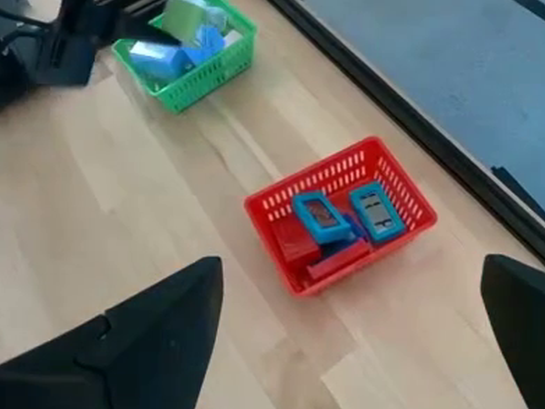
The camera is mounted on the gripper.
What forward distance along the gripper's pointing direction separates the fingertips from the red basket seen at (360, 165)?
1: 0.367m
2: 0.176m
1
How far should you strafe to line up with the red basket?
1: right: 0.036m
2: left: 0.036m
1
